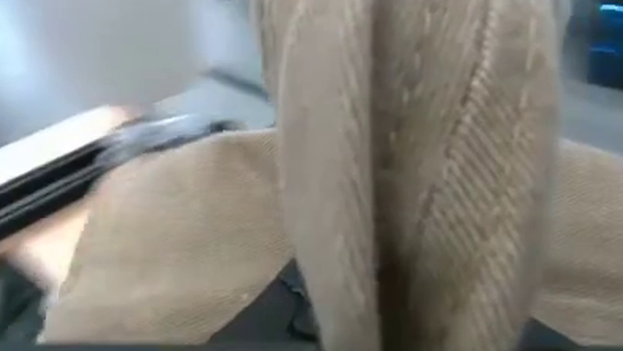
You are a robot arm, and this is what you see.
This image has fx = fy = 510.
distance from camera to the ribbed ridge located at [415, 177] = 0.07 metres.
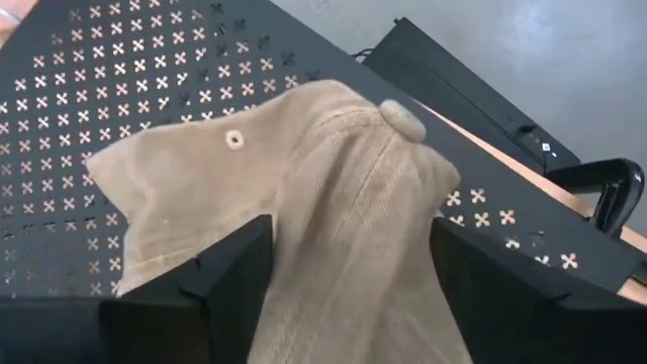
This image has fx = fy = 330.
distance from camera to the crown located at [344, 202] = 0.11 metres.
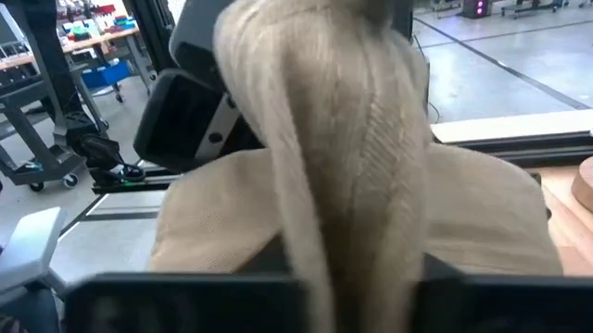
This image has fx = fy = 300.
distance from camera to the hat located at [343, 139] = 0.07 metres.
